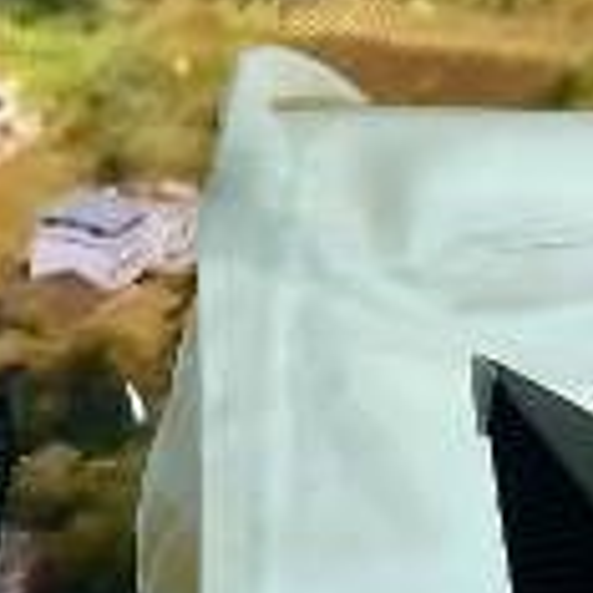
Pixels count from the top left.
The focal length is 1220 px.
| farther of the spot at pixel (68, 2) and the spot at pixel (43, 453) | the spot at pixel (43, 453) |
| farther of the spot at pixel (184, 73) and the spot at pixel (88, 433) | the spot at pixel (88, 433) |
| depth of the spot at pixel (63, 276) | 26 centimetres |
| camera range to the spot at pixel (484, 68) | 25 centimetres |
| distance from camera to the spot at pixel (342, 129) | 25 centimetres |
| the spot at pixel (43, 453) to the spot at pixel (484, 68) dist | 14 centimetres |
